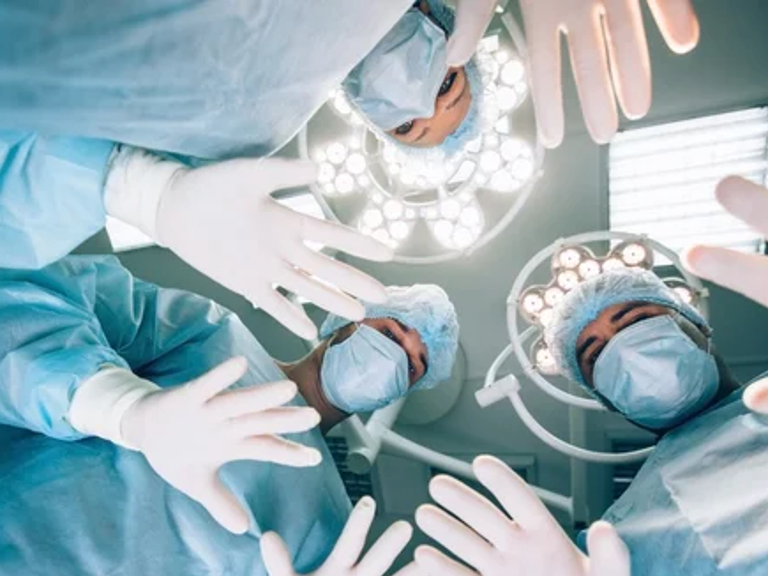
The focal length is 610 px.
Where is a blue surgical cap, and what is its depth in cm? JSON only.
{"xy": [601, 301], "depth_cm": 82.1}
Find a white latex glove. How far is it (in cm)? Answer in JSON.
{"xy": [246, 232], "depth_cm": 59.5}
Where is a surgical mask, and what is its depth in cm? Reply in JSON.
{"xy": [655, 373], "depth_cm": 73.7}
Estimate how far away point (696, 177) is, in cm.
102.8
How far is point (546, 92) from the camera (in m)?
0.58
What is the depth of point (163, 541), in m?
0.72
